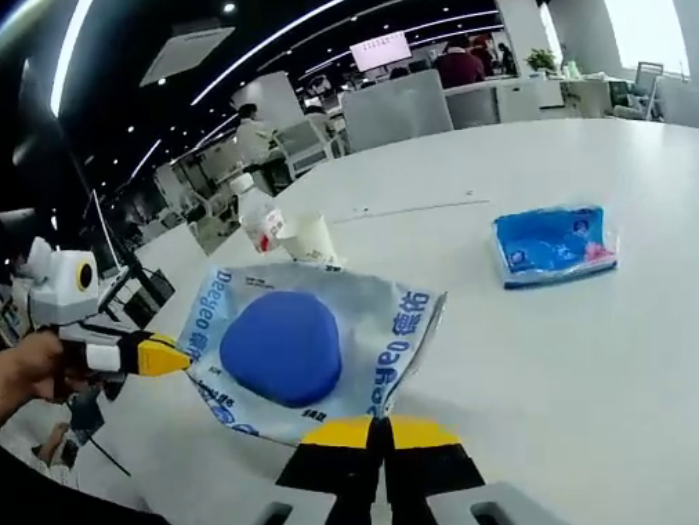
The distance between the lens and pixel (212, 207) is 438.4 centimeters.
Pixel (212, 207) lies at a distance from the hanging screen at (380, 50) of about 343.4 centimeters.
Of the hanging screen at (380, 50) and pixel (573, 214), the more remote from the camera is the hanging screen at (380, 50).
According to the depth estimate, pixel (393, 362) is 14.8 centimeters from the camera.
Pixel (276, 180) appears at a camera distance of 355.3 centimeters.
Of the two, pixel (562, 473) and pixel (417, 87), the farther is pixel (417, 87).
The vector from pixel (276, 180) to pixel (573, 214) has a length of 364.5 centimeters.
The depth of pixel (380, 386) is 14.4 centimeters.
